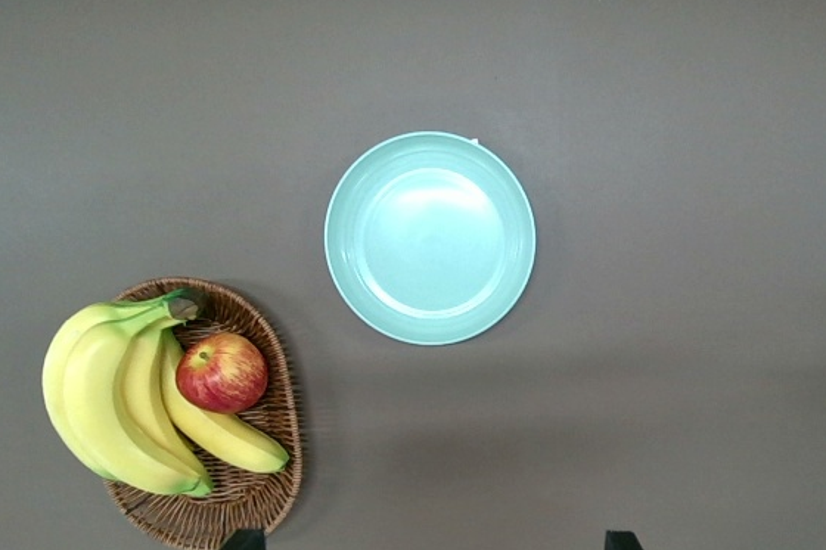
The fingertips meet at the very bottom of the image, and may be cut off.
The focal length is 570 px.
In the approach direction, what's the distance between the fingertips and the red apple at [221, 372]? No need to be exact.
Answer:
about 14 inches
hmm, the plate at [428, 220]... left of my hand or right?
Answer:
left
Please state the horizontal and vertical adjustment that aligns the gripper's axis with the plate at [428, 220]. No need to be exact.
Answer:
left by 1 inch; up by 5 inches
